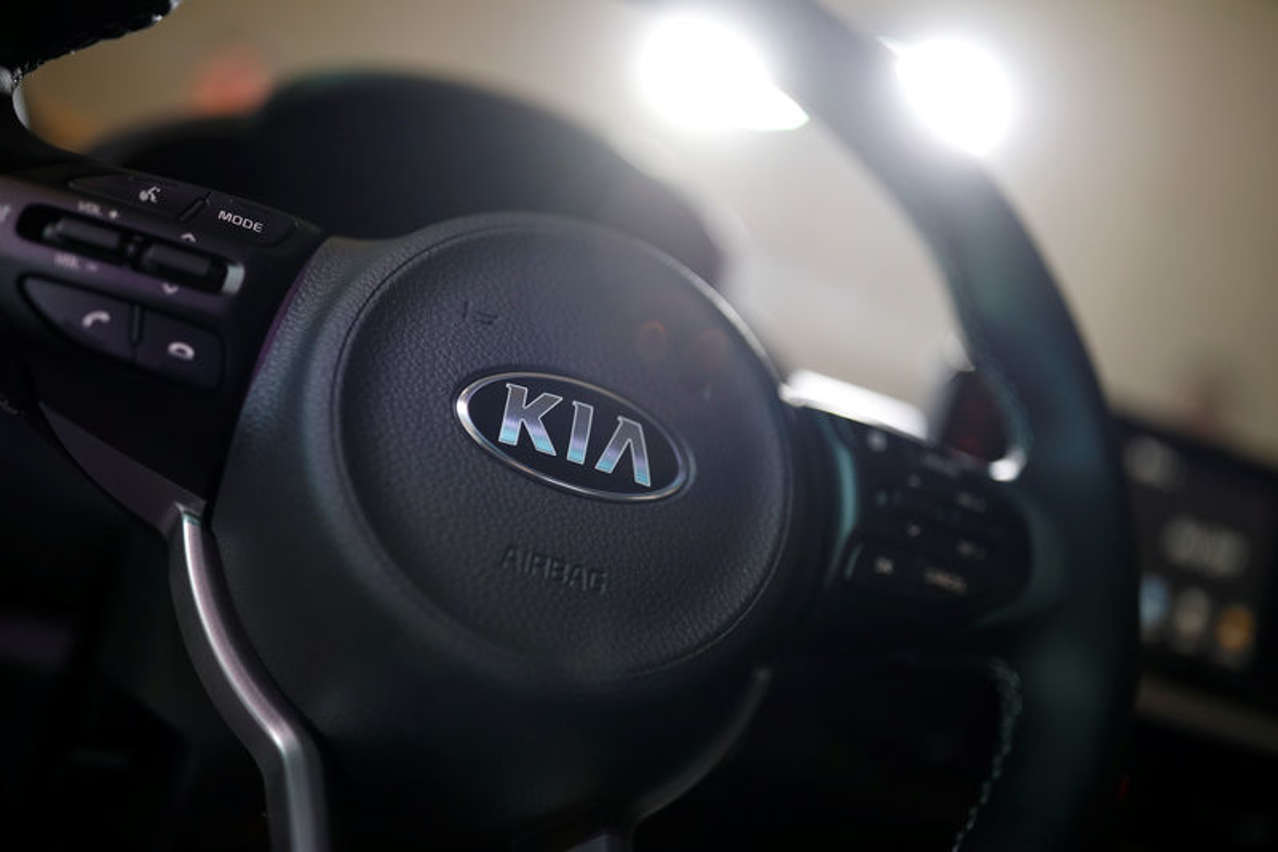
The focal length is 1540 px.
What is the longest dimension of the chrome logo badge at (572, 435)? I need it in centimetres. 6.3 cm
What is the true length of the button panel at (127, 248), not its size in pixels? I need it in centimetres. 5.3 cm
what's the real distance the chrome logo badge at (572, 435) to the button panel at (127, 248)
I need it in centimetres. 11.9 cm
